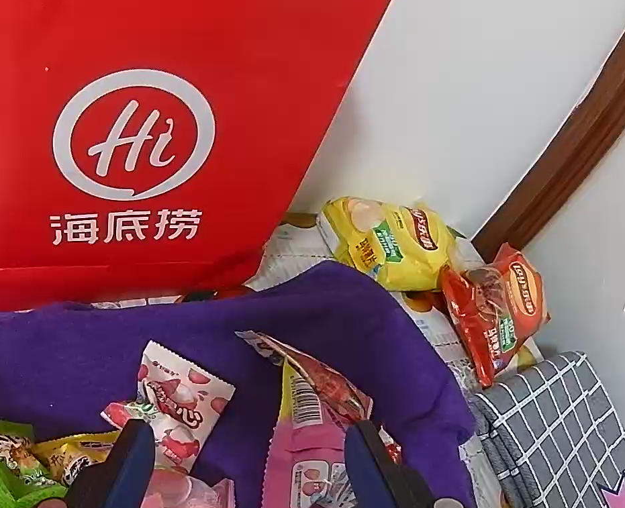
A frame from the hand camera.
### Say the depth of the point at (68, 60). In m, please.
0.145 m

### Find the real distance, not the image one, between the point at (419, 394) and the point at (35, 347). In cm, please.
28.0 cm

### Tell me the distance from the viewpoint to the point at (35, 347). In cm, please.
21.5 cm

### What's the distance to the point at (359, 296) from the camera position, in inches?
13.8 in

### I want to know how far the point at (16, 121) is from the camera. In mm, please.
153 mm

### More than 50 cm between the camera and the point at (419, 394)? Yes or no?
No

